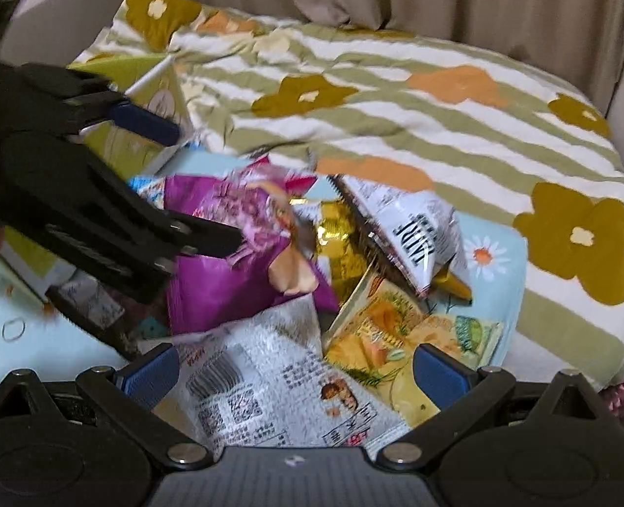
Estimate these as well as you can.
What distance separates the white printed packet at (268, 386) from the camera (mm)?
161 mm

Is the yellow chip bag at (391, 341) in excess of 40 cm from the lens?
no

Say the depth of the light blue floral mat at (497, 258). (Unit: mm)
320 mm

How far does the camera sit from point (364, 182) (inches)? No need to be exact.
11 in

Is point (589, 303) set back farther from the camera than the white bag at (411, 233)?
yes

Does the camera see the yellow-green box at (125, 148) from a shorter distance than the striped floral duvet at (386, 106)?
yes

